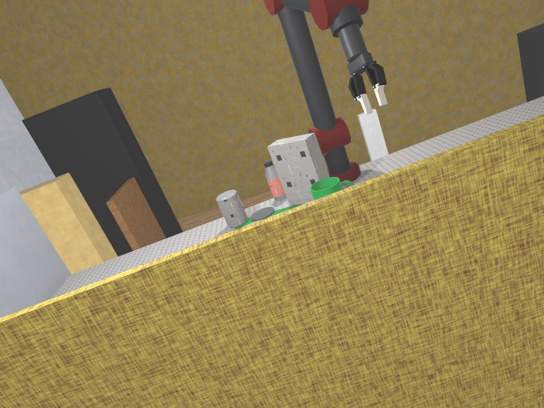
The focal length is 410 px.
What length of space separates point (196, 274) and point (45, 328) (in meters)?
0.278

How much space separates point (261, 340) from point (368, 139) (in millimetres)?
2015

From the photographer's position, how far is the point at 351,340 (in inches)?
30.15

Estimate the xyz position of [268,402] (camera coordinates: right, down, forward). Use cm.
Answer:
(-0.7, 38.8, 80.5)

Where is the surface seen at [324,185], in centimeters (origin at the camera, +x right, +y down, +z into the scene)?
(15.5, -5.3, 120.2)

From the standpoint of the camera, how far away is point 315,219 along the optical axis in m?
0.678

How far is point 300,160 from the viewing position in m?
1.258

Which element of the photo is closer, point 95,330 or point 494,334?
point 95,330

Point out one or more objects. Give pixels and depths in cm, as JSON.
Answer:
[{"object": "coaster", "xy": [262, 213], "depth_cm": 139.5}, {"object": "bottle", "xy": [274, 181], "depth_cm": 143.4}, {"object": "box", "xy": [298, 166], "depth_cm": 127.6}, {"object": "can", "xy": [232, 209], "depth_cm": 135.5}]

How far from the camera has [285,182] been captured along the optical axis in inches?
52.85

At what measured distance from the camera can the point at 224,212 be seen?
136.7cm

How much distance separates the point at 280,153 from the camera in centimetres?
129.1

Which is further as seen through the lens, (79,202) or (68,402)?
(79,202)

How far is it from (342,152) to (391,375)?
0.756m

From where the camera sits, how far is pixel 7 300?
1.231 metres

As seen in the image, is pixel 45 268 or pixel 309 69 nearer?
pixel 309 69

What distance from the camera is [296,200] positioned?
1.354 meters

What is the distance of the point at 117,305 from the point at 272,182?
0.812 meters
